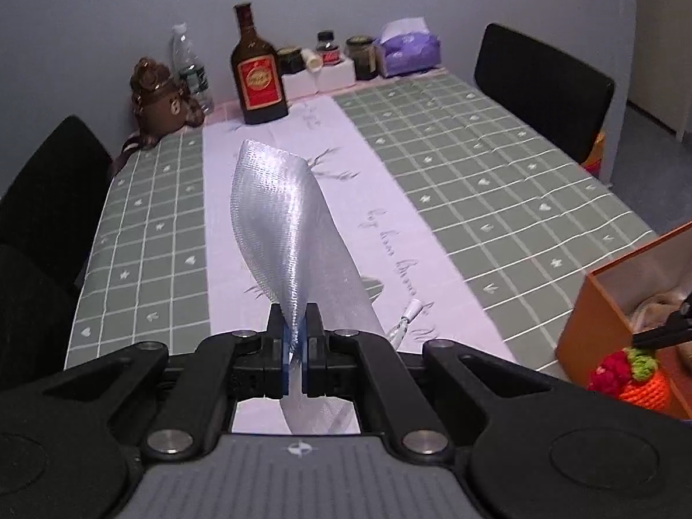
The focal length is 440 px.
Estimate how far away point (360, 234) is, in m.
0.569
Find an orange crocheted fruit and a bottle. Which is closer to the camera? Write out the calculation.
Orange crocheted fruit: at (652, 393), depth ≈ 16.0 cm
Bottle: at (256, 75), depth ≈ 83.4 cm
Depths: 16.0 < 83.4
Closer to the camera: orange crocheted fruit
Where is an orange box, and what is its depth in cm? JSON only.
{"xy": [664, 264], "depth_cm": 33.4}
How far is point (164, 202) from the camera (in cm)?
71.5
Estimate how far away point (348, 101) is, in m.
0.919
